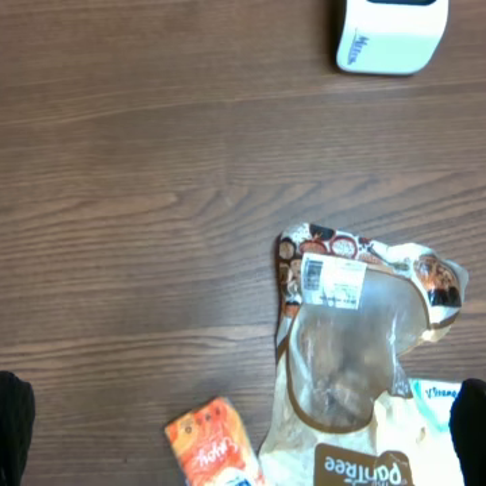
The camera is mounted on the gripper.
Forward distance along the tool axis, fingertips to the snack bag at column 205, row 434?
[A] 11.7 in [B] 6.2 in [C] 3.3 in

[B]

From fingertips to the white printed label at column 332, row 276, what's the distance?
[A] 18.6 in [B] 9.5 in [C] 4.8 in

[B]

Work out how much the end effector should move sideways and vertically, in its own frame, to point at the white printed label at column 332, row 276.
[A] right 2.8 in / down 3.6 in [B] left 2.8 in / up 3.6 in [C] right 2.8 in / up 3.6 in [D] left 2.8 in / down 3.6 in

[A]

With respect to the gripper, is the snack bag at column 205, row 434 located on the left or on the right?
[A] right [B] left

[B]

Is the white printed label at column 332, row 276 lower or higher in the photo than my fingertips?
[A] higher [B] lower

[A]

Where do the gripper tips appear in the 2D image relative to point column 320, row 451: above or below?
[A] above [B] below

[A]

